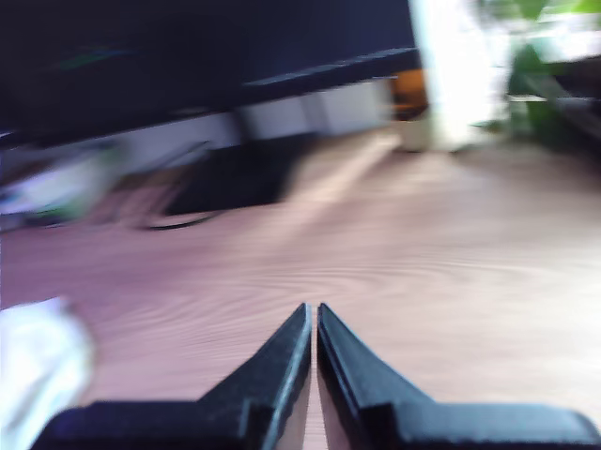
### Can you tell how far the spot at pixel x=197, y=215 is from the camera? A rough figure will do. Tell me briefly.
From the viewpoint of this photo, the spot at pixel x=197, y=215 is 0.53 m away.

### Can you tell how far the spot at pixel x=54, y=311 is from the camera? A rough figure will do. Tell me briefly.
From the viewpoint of this photo, the spot at pixel x=54, y=311 is 0.44 m away.

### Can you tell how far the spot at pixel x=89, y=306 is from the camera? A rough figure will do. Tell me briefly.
From the viewpoint of this photo, the spot at pixel x=89, y=306 is 0.44 m away.

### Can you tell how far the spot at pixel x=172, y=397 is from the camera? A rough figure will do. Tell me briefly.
From the viewpoint of this photo, the spot at pixel x=172, y=397 is 0.31 m away.

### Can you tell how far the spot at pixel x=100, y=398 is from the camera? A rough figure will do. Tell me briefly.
From the viewpoint of this photo, the spot at pixel x=100, y=398 is 0.33 m away.

